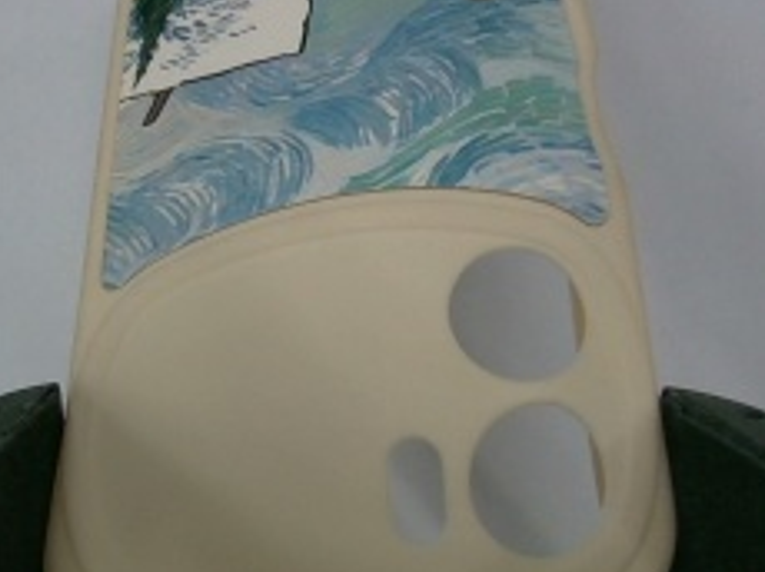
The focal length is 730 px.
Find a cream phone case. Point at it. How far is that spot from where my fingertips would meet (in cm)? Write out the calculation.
Where the fingertips would meet: at (348, 420), depth: about 11.2 cm
Cream phone case: at (354, 144), depth: about 9.2 cm
Forward = object depth - fingertip depth = 9.2 - 11.2 = -2.0 cm
Right of the fingertips: about -0.1 cm
Down from the fingertips: about -3.6 cm
Straight-line distance = sqrt(forward^2 + right^2 + down^2) = sqrt((-2.0)^2 + (-0.1)^2 + (-3.6)^2) = 4.1 cm
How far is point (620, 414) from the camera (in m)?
0.083
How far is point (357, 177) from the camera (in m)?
0.090
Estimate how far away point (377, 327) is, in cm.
8.3
